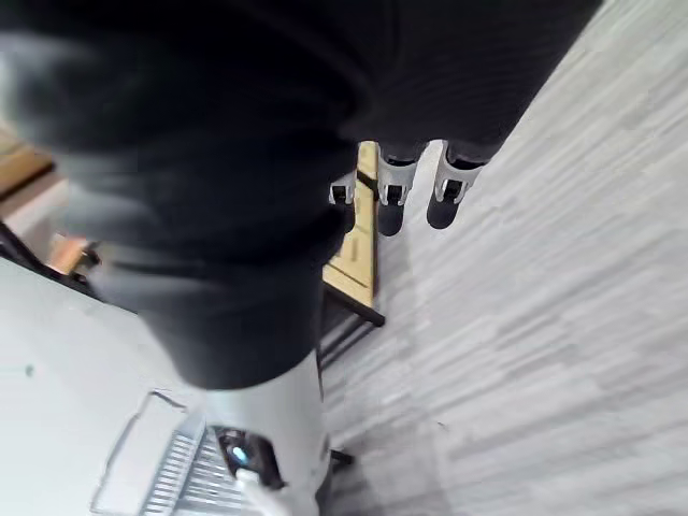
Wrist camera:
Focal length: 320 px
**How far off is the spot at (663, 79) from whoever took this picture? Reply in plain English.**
810 millimetres from the camera.

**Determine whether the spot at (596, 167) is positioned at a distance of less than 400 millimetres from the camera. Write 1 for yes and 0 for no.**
0

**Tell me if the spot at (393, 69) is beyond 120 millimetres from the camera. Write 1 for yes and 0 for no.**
0

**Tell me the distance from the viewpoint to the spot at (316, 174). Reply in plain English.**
Approximately 63 millimetres.

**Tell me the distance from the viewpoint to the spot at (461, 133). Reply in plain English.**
Maybe 78 millimetres.

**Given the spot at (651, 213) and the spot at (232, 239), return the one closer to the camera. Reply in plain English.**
That would be the spot at (232, 239).

